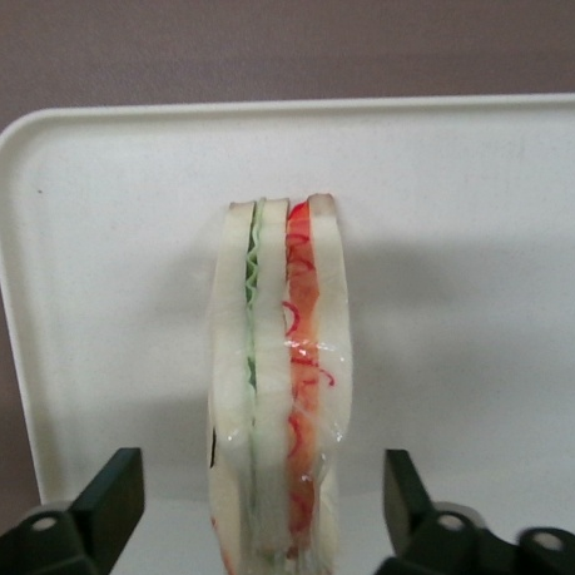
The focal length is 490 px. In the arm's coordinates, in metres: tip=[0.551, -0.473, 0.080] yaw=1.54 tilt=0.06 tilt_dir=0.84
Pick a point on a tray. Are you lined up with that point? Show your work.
Tray: pixel (520, 228)
Going straight down, the gripper lands at: (266, 462)
Offset right in the image ~ 0.118 m
Offset up in the image ~ 0.075 m
Image right, in the arm's axes = (cos(yaw), sin(yaw)) = (cos(1.54), sin(1.54)) = (0.031, 1.000)
Image up, in the arm's axes = (-sin(yaw), cos(yaw)) = (-1.000, 0.031)
Move = offset right * image right + offset up * image up = 0.118 * (0.031, 1.000) + 0.075 * (-1.000, 0.031) = (-0.071, 0.120) m
Target = tip + move = (0.551, -0.473) + (-0.071, 0.120) = (0.480, -0.353) m
Length of the move = sqrt((-0.071)**2 + 0.120**2) = 0.139 m
Lined up (within 0.02 m)? 0.139 >= 0.02, so no
